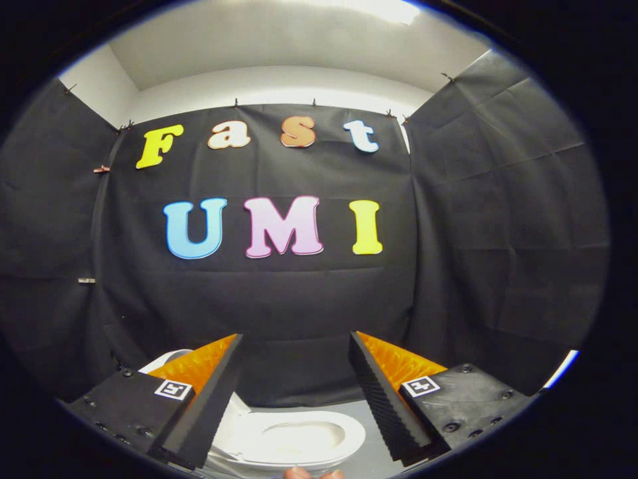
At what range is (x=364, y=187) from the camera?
1097 mm

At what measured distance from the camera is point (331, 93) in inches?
49.67

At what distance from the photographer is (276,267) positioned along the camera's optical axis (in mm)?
931

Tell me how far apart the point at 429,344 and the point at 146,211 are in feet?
5.443

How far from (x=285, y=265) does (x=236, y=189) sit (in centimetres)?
48.7

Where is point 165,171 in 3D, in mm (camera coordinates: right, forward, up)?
(-827, 922, 442)

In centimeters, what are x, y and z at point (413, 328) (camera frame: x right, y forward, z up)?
(52.8, 101.3, -54.4)

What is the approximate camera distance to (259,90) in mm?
1170

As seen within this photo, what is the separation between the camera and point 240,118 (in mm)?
1067

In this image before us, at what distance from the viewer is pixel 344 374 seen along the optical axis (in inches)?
36.33

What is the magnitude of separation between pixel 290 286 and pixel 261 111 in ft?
3.869

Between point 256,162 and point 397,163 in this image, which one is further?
point 397,163

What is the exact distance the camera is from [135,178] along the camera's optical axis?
2.877 feet

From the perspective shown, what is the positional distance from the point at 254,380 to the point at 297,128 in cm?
158.2

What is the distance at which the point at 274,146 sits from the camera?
1062 mm

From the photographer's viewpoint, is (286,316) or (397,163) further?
(397,163)

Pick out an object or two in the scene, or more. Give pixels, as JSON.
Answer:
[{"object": "white toilet", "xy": [292, 439]}]
